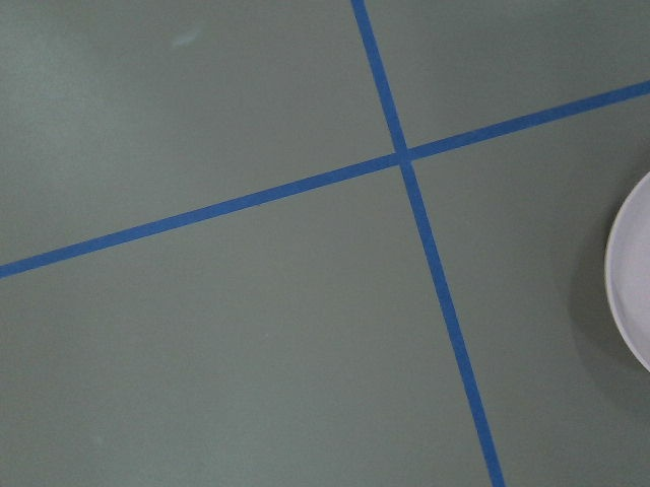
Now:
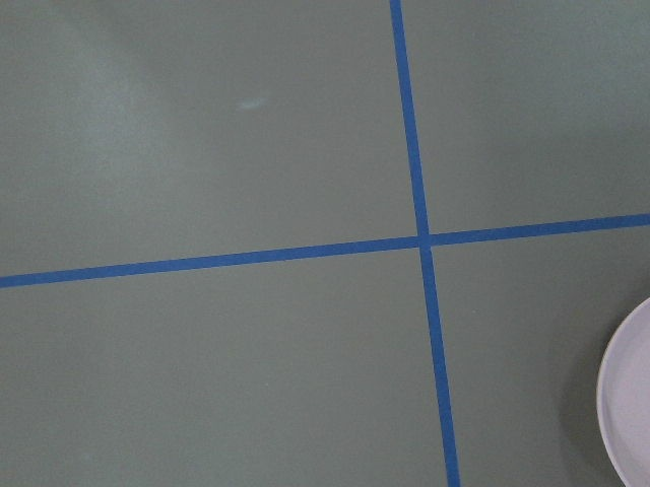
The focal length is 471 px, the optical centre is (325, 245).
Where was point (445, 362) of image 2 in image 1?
[445, 279]
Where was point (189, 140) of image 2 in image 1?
[127, 92]
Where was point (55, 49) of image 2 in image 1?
out of view
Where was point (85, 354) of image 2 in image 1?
[71, 341]
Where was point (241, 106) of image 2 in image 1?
[176, 41]
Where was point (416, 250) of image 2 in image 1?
[397, 168]
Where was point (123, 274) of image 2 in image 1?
[90, 251]
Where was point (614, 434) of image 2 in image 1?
[627, 318]
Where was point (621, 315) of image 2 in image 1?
[619, 196]
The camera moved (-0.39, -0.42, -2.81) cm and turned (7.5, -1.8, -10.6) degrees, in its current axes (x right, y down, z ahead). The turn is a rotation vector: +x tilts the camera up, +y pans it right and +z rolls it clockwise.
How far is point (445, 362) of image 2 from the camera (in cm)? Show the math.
In image 1: (445, 279)
Lens distortion: small
Corrected for the turn = (445, 279) rotated by (-7.5, 1.8, 10.6) degrees = (449, 366)
Parallax in x = 449 - 445 = 4 px, too small to triangulate
Depth: about 39.4 cm
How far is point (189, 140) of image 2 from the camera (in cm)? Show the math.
In image 1: (127, 92)
Lens distortion: small
Corrected for the turn = (127, 92) rotated by (-7.5, 1.8, 10.6) degrees = (175, 128)
Parallax in x = 175 - 189 = -14 px
Pixels from centre = 175 - 325 = -150 px
Depth = (focal length * move right - pixels from centre * move ahead) / parallax = (471 * (-0.39) - (-150) * (-2.81)) / (-14) = (-183.69 - 421.5) / (-14) = -605.19 / (-14) = 43.2 cm
